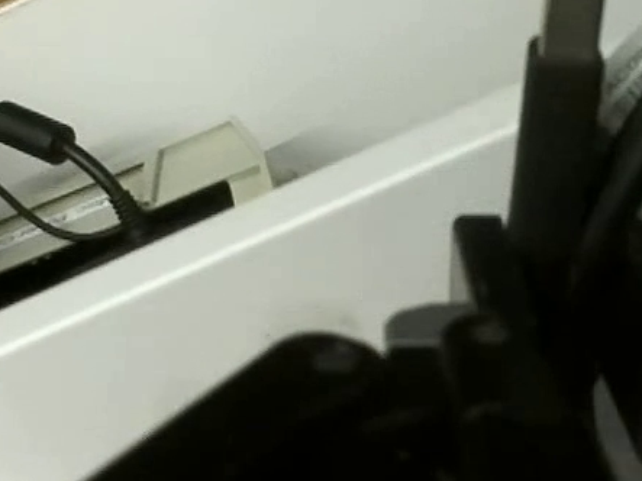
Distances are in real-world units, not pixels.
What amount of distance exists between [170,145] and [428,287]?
29.7cm

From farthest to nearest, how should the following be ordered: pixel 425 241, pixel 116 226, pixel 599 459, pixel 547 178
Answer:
pixel 116 226 → pixel 425 241 → pixel 547 178 → pixel 599 459

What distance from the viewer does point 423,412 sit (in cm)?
12.0

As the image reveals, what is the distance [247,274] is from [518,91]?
0.057 meters

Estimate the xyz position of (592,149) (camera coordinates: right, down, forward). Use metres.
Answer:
(0.039, -0.013, 0.152)

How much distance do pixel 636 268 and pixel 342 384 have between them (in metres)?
0.055

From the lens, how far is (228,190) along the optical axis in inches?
16.85

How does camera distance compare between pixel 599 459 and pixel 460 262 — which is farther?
pixel 460 262

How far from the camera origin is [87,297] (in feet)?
0.633

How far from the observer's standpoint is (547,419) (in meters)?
0.101

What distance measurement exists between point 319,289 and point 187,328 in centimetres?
2.5

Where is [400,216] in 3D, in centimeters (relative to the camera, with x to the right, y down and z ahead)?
(1.4, -0.4, 18.3)

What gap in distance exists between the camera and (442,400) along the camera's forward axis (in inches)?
4.74

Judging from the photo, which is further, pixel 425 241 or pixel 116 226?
pixel 116 226

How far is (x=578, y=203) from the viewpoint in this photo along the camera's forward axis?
0.501 feet

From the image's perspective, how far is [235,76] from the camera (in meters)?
0.495

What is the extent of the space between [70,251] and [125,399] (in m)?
0.244

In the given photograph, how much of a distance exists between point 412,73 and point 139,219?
15.5cm

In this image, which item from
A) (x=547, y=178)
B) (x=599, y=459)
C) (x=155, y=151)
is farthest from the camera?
(x=155, y=151)

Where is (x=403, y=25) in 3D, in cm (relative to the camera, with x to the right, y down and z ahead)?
(3.8, -9.9, 48.9)

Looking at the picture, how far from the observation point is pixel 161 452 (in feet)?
0.339

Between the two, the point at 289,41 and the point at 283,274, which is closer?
the point at 283,274

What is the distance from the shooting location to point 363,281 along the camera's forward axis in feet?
0.619
